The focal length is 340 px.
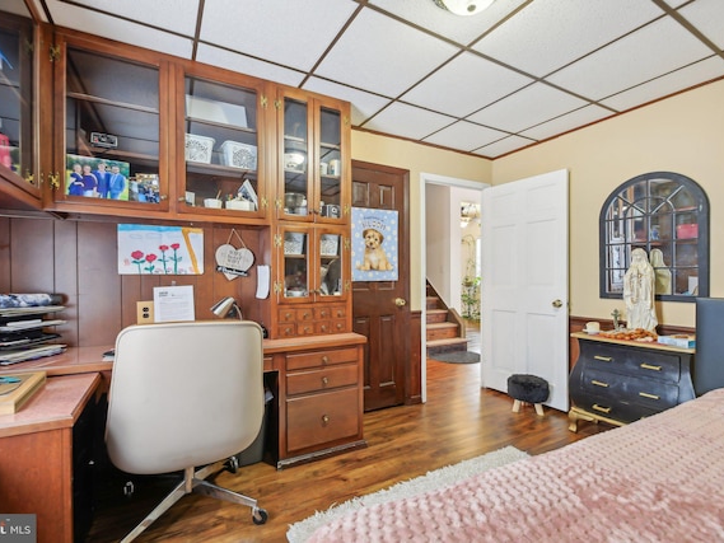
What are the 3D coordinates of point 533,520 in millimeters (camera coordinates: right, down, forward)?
(368, 536, 743)

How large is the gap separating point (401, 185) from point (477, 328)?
542cm

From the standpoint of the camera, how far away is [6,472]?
3.66ft

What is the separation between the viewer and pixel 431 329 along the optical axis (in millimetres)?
5690

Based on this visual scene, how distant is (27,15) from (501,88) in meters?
2.67

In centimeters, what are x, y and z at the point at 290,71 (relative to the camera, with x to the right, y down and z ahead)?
(-46, -129, 220)

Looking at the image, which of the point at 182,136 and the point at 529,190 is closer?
the point at 182,136

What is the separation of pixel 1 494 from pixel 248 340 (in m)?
0.92

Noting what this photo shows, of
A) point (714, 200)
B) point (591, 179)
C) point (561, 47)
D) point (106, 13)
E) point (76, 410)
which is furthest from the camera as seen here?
point (591, 179)

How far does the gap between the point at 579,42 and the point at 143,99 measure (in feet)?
8.21

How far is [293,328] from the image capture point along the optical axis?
7.71ft

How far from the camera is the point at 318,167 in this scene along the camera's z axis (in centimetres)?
246

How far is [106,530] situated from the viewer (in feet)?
5.27

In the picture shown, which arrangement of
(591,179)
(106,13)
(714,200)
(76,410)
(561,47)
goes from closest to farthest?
(76,410) → (106,13) → (561,47) → (714,200) → (591,179)

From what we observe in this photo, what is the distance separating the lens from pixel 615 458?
0.99 m

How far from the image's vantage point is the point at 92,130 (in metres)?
1.88

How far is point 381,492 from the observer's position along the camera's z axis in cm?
191

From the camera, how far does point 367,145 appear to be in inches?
123

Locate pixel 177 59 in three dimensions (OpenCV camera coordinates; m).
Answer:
(-1.11, -1.27, 2.02)

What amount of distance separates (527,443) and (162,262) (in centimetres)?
285

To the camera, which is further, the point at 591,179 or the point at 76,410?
the point at 591,179

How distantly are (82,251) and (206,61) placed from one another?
1381 mm

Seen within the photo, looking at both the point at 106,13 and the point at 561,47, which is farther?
the point at 561,47
